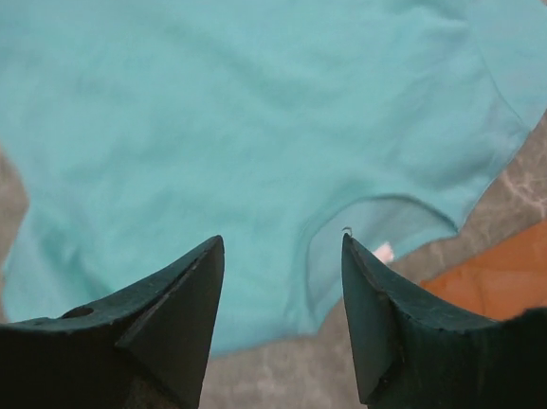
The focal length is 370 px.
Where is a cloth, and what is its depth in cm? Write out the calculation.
Location: (271, 114)
Edges: (15, 164), (505, 164)
Span in pixels = 505 - 15 = 490 px
Actual span ~ 45.5 cm
Depth = focal length * actual span / span in pixels = 370 * 45.5 / 490 = 34.4 cm
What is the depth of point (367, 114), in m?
0.36
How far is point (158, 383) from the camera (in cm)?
8.1
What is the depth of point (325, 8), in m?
0.35
